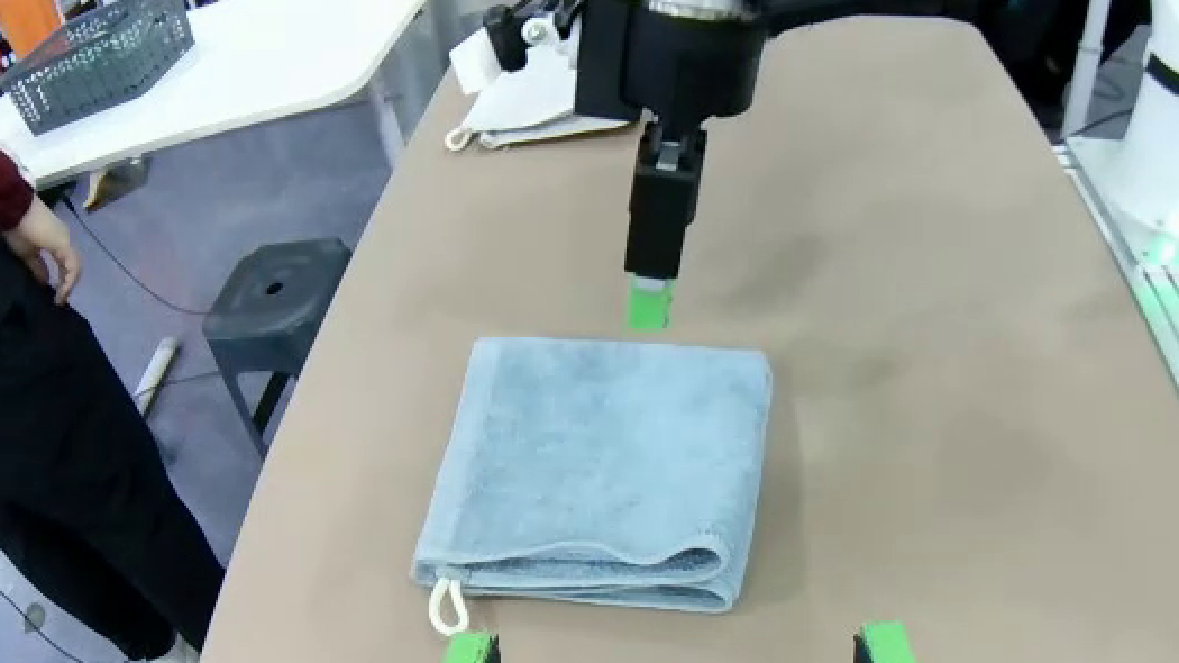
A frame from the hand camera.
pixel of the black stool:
column 279, row 302
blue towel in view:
yes
